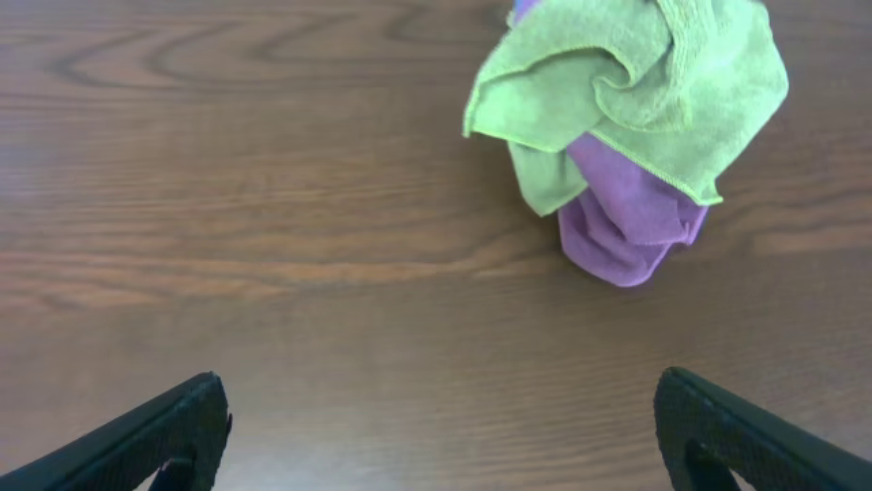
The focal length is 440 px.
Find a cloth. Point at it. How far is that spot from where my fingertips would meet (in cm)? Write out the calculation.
Where the fingertips would meet: at (431, 406), depth ≈ 9.5 cm
Cloth: at (656, 75), depth ≈ 28.1 cm
Forward = object depth − fingertip depth = 28.1 − 9.5 = 18.6 cm
Right of the fingertips ≈ 14.4 cm
Down from the fingertips ≈ -14.2 cm
Distance = √(forward² + right² + down²) = √(18.6² + 14.4² + (-14.2)²) = 27.5 cm
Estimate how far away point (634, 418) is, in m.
0.310
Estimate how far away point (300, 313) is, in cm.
34.3
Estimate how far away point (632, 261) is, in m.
0.328
